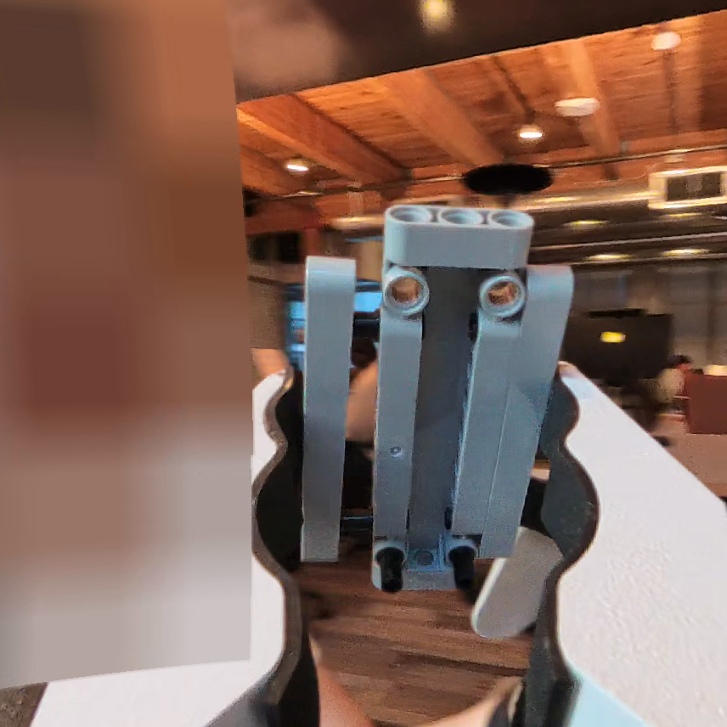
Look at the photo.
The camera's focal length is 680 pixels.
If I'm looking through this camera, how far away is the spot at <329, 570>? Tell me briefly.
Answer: Around 11.6 ft.
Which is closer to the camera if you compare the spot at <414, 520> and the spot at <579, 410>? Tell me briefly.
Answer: The spot at <579, 410>, it seems.
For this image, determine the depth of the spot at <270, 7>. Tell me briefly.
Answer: 11.5 ft, roughly.
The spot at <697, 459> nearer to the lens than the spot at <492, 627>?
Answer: no
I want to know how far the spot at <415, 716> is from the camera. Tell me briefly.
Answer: Estimated at 6.6 ft.
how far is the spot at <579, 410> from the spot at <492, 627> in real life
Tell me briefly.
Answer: I get 0.4 ft.
